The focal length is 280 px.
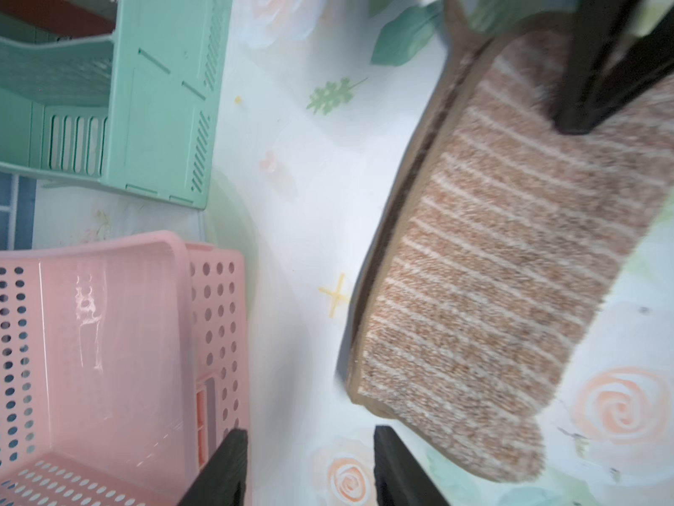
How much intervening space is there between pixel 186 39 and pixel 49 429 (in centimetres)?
42.2

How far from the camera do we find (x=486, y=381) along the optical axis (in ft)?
0.616

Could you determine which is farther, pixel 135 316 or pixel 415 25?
pixel 135 316

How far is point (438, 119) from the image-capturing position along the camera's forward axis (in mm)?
195

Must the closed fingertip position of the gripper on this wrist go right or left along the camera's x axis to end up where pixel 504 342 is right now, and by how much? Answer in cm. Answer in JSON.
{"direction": "right", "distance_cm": 11.2}

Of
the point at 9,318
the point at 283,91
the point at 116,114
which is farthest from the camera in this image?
the point at 9,318

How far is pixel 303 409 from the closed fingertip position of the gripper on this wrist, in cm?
15.0

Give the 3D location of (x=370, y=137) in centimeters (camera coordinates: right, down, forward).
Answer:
(2.3, -7.7, 20.9)

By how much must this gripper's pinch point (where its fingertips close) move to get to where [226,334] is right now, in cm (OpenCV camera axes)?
(-7.6, 0.4, 11.3)

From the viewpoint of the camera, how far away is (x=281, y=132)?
0.229 m

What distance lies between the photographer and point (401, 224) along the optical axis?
0.663 feet

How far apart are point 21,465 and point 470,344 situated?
468 millimetres

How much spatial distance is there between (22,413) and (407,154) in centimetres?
46.3

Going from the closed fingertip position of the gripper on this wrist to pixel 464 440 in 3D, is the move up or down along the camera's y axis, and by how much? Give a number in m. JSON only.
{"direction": "down", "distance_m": 0.063}

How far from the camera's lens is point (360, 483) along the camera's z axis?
0.213 m

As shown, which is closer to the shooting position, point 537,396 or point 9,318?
point 537,396

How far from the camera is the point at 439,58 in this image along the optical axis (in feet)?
0.639

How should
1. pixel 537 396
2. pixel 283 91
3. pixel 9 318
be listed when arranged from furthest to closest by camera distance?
pixel 9 318 > pixel 283 91 > pixel 537 396

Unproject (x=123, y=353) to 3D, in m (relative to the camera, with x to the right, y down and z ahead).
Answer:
(-0.225, 0.099, 0.275)

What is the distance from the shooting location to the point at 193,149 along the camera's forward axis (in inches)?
8.85

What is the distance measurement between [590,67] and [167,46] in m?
0.241

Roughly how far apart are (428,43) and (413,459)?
0.725 ft

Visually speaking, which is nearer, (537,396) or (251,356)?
(537,396)

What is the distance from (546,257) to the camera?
0.586 ft

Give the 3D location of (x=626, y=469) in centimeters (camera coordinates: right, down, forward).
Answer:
(16.3, 11.5, 17.0)

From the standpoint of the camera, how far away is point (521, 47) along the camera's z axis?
18.2 cm

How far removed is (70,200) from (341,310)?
345mm
